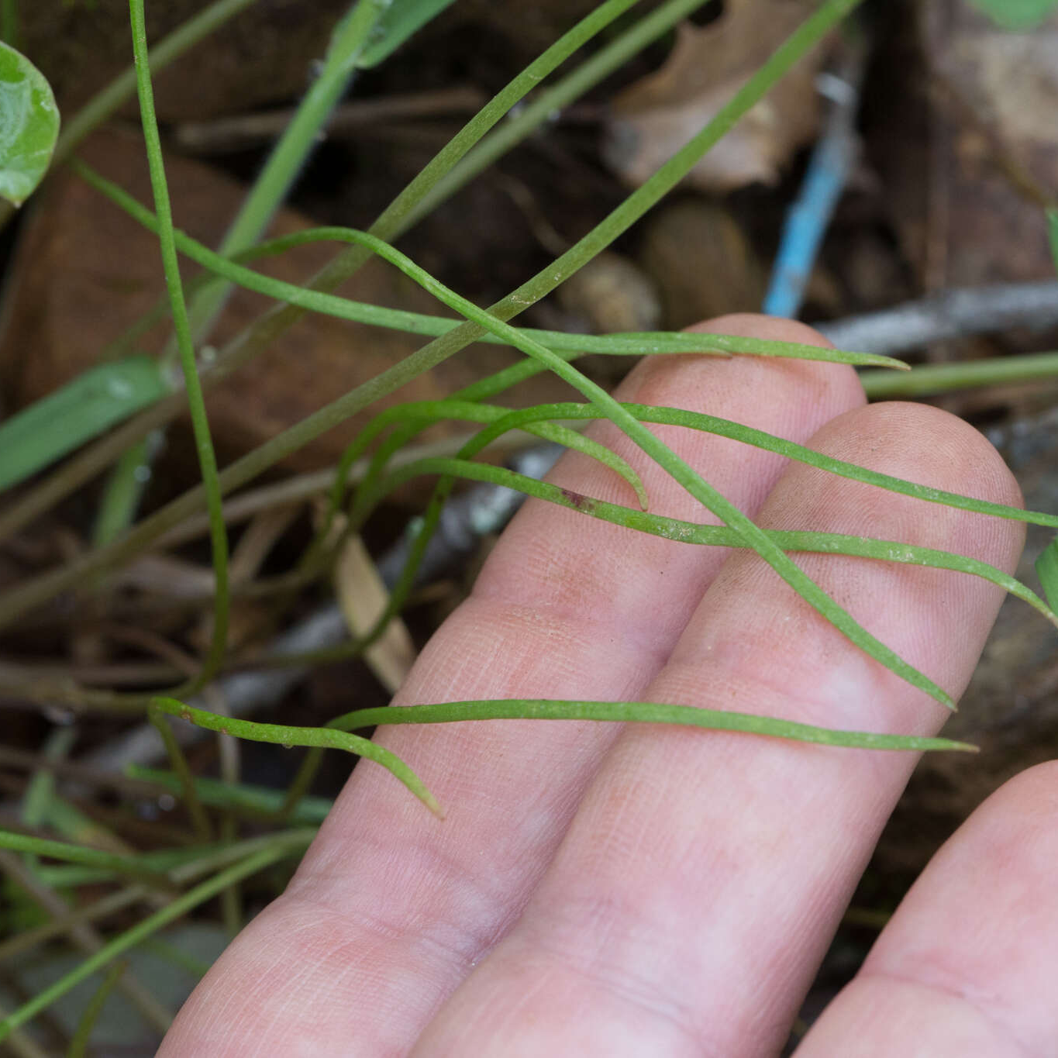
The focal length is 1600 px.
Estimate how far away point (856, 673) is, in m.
0.132
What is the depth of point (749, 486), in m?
0.155
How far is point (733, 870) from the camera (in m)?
0.130
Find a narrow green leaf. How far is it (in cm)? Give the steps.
Location: (445, 324)
Endpoints: (77, 172), (908, 368)
Apparent size = sqrt((908 - 77)**2 + (368 - 172)**2) = 854 px
Real size ~ 7.8 cm
Depth = focal length * real size / apparent size = 1600 * 7.8 / 854 = 14.6 cm
